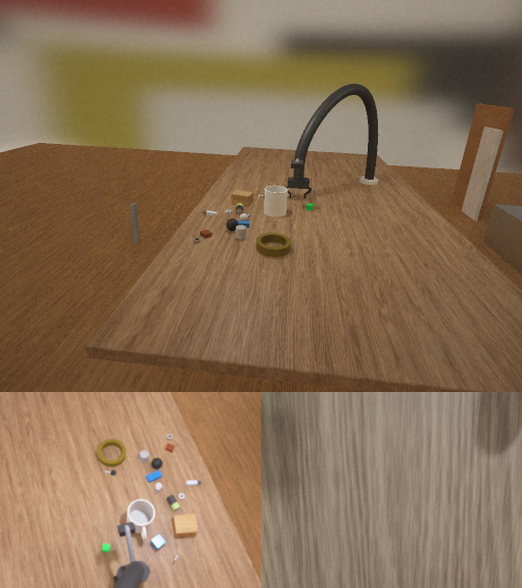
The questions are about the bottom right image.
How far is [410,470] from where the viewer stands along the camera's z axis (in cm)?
16.3

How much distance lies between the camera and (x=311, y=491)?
0.163 metres

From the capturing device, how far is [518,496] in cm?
16.7

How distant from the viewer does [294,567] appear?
0.561 ft

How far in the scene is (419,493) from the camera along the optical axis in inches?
6.51

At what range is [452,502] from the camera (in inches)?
6.56

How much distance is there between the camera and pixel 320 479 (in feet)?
0.533

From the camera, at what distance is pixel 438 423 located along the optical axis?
0.159 m

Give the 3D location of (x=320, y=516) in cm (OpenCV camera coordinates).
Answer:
(-3.1, 1.1, 16.6)

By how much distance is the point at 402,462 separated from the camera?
162mm

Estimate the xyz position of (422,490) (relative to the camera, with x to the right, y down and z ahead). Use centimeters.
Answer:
(1.3, 0.0, 16.5)

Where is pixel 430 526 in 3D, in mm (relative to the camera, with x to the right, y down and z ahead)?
(17, 16, 169)
